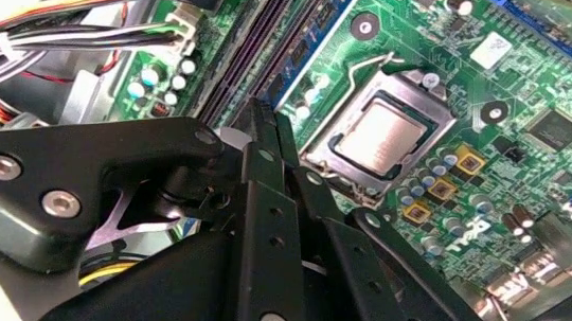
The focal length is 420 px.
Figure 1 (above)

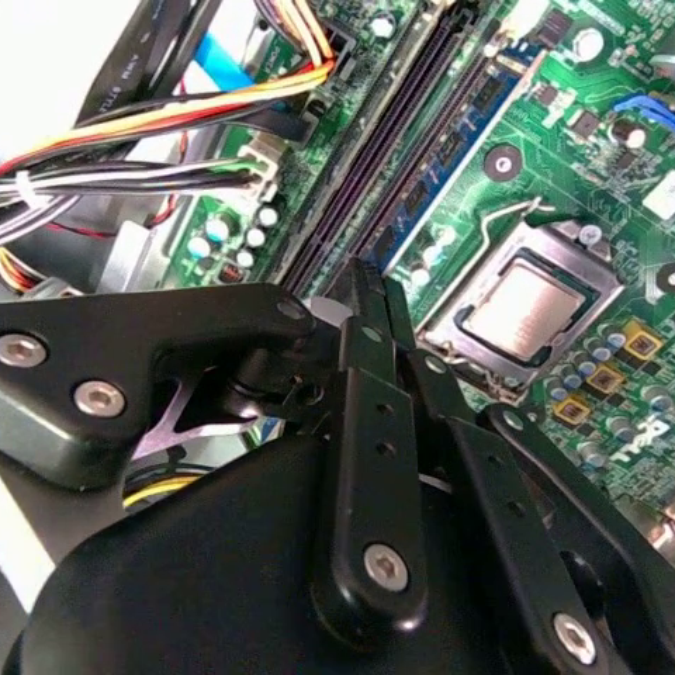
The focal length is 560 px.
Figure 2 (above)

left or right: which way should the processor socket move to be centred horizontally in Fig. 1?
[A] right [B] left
B
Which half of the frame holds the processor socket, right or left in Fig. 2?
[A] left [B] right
B
